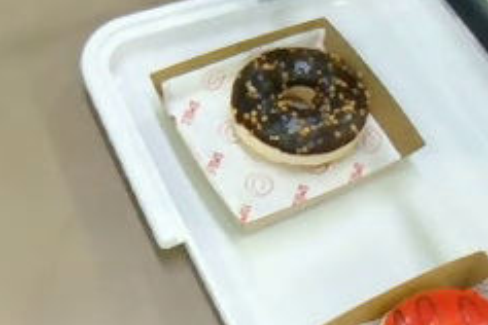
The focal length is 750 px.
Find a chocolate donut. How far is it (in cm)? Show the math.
Position in the image: (297, 99)
Endpoints: (231, 106), (367, 106)
Apparent size = 367 - 231 = 136 px
Actual size ≈ 9.0 cm
Depth = focal length · actual size / apparent size = 750 · 9.0 / 136 = 49.6 cm
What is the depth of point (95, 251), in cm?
44.2
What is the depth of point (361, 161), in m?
0.495
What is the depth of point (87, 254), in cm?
44.1
